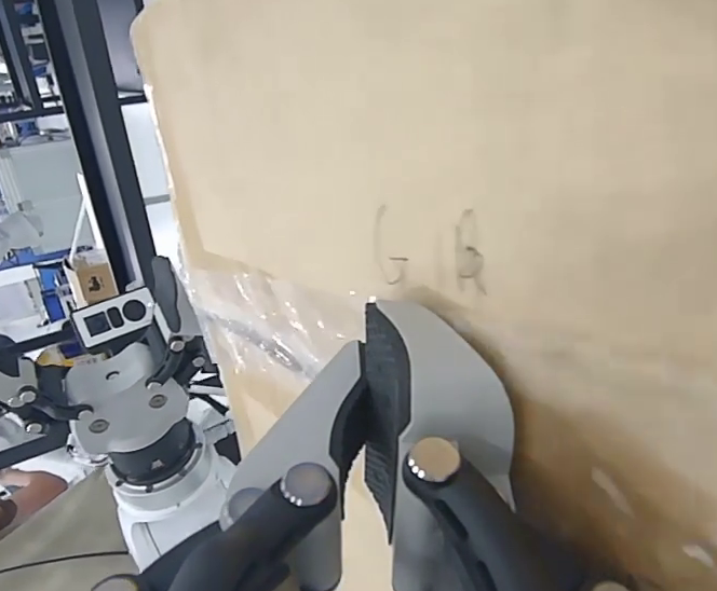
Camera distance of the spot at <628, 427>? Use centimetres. I'd estimate 7.8 centimetres.
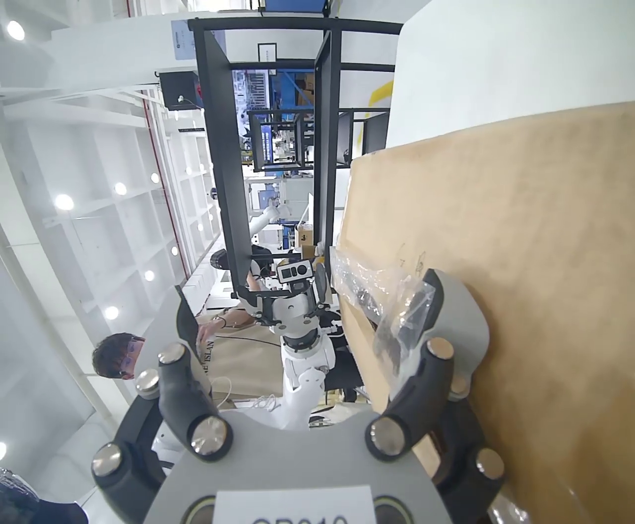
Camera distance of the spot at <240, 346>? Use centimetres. I'd estimate 109.1 centimetres.
